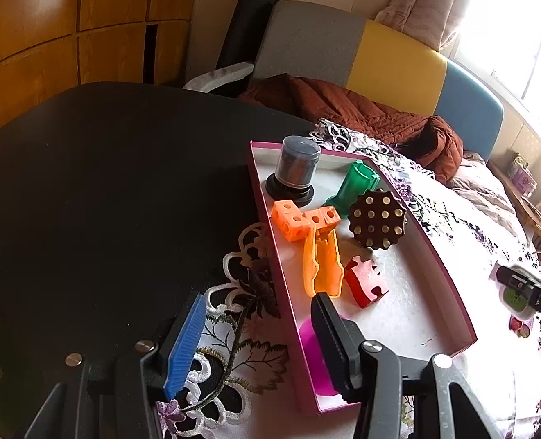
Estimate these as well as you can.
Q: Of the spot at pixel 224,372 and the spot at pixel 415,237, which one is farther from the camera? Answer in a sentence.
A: Of the two, the spot at pixel 415,237 and the spot at pixel 224,372, the farther is the spot at pixel 415,237.
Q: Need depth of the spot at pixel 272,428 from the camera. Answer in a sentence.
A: From the viewpoint of this photo, the spot at pixel 272,428 is 122 mm away.
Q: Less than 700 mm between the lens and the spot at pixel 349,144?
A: yes
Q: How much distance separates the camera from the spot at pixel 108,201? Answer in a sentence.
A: Seen from the camera, the spot at pixel 108,201 lies at a depth of 230 mm.
